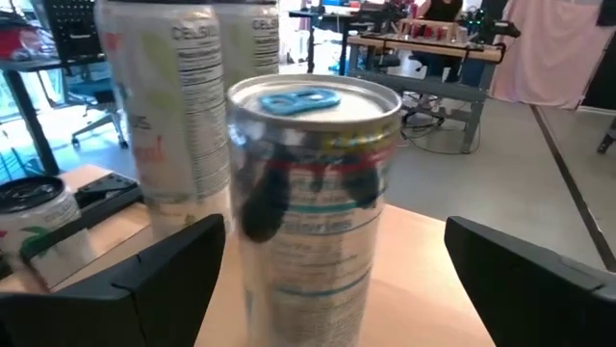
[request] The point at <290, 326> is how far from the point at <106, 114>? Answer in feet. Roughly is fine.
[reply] 10 ft
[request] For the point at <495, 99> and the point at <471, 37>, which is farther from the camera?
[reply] The point at <495, 99>
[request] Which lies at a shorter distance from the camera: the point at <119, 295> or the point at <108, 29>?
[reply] The point at <119, 295>
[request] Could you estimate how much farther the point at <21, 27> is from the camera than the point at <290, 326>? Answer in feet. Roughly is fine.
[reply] 6 ft
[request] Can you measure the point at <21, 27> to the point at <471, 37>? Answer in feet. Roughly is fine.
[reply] 10 ft
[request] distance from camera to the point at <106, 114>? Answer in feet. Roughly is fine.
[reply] 9 ft
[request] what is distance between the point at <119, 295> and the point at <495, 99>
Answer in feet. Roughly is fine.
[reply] 16 ft
